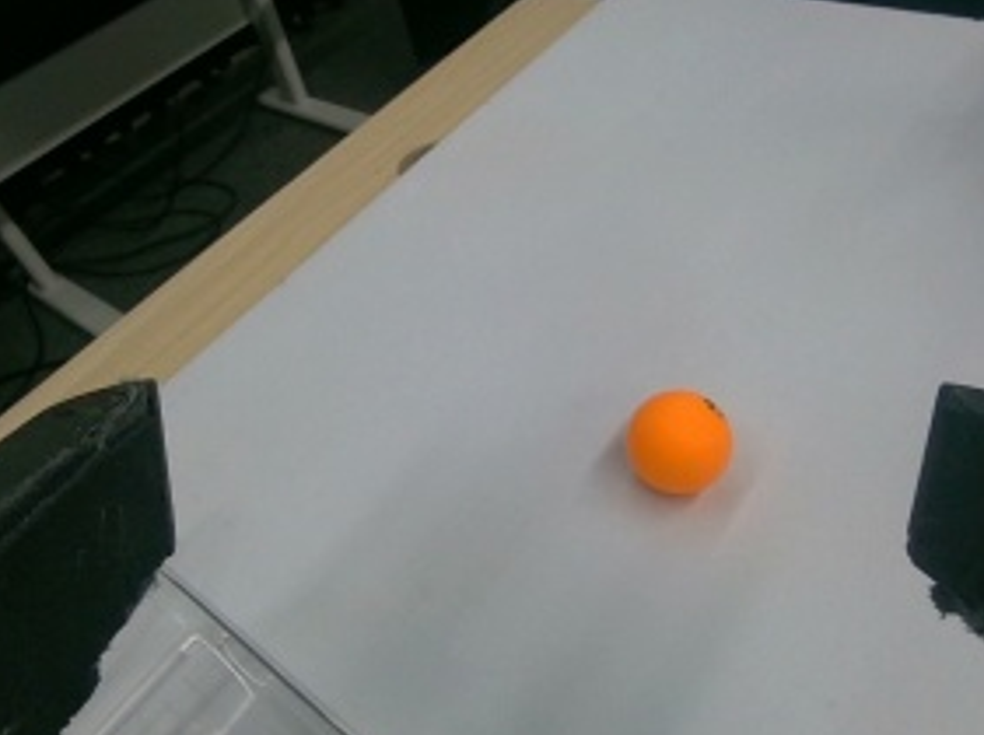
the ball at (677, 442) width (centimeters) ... 4.1
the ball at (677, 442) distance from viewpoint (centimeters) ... 28.5
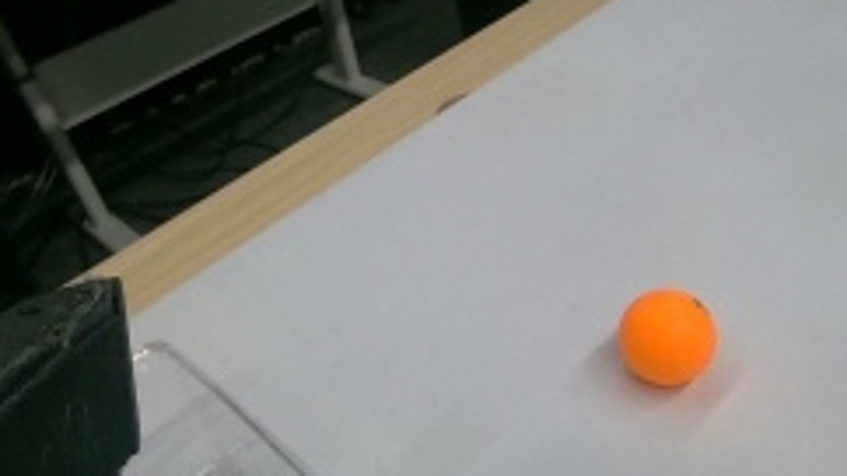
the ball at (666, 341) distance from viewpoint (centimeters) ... 31.0
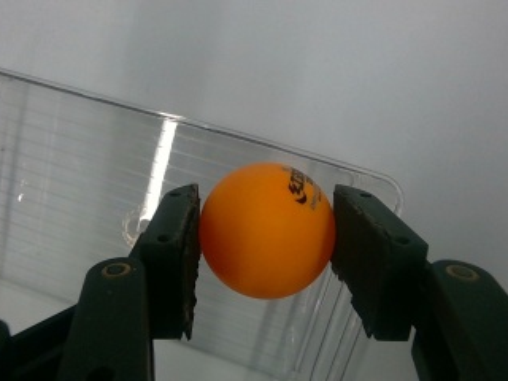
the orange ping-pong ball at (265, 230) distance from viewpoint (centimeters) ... 8.0
